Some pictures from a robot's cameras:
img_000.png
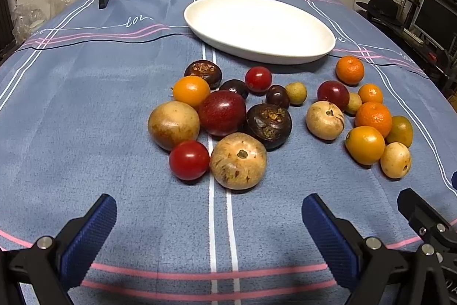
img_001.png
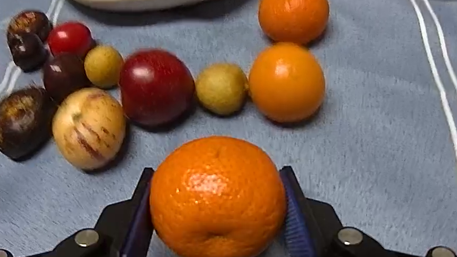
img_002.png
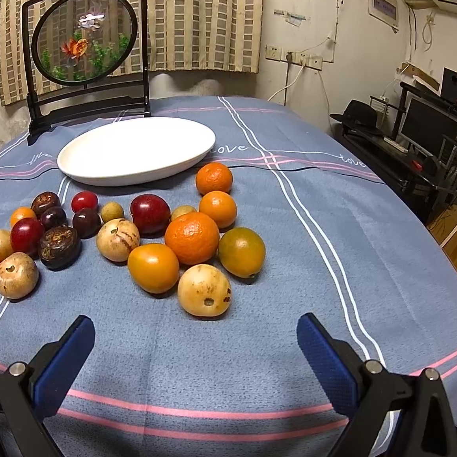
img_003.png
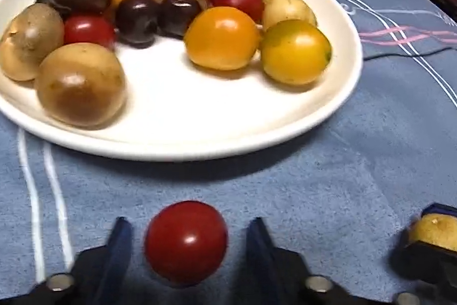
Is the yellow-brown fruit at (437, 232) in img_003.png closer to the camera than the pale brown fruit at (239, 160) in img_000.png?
Yes

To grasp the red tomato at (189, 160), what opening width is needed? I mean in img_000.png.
3.2 centimeters

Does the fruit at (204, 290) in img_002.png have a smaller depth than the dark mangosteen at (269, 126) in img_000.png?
Yes

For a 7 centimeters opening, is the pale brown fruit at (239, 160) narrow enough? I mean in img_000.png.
Yes

